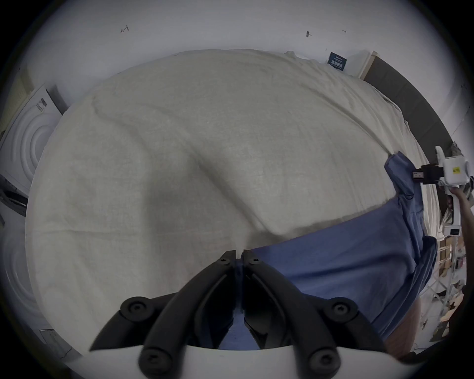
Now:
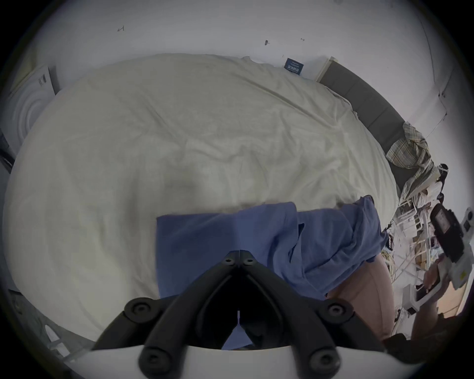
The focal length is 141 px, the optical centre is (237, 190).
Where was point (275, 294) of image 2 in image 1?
on the gripper
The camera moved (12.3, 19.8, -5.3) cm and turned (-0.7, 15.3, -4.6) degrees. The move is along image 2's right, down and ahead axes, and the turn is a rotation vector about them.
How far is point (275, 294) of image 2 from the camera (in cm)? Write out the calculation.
Match in image 1: it moves with the camera, so can't triangulate
Estimated depth ≈ 5.6 cm
